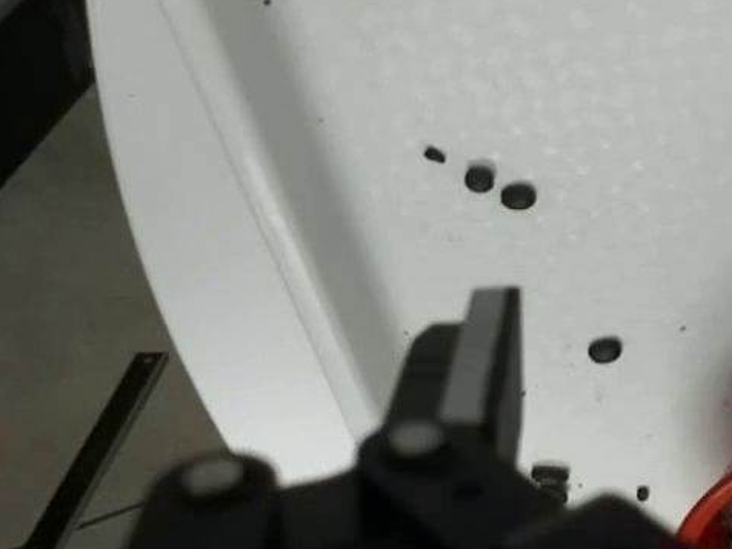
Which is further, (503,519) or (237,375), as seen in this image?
(237,375)

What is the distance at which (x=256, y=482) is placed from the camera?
111 millimetres

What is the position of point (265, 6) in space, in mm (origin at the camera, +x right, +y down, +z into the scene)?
(-27, -76, 327)

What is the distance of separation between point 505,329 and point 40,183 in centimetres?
133.9

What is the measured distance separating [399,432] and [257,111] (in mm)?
226

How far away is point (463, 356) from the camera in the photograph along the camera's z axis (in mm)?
134

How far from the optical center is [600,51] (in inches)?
12.20

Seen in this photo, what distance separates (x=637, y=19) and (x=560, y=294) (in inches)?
4.03

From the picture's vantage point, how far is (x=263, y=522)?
106 mm

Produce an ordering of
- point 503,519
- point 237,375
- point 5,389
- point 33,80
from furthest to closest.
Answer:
point 5,389 > point 33,80 > point 237,375 > point 503,519

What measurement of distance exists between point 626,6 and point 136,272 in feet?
4.01

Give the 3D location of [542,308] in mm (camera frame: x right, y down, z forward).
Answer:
(58, 12, 373)

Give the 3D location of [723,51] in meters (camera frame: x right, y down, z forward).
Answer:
(0.099, -0.062, 0.300)

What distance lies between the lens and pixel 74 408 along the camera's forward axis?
1654 mm

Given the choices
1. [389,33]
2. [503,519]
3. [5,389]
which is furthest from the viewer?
[5,389]

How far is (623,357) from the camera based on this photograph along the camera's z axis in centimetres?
37.8

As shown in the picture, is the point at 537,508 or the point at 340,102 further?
the point at 340,102

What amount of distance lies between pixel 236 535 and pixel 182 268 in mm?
303

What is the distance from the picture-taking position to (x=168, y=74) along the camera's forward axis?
35.1 cm

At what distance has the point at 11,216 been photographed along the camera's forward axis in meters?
1.46

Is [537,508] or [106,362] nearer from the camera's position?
[537,508]

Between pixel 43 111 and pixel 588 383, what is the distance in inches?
14.86

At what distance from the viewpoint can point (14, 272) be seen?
1.52m
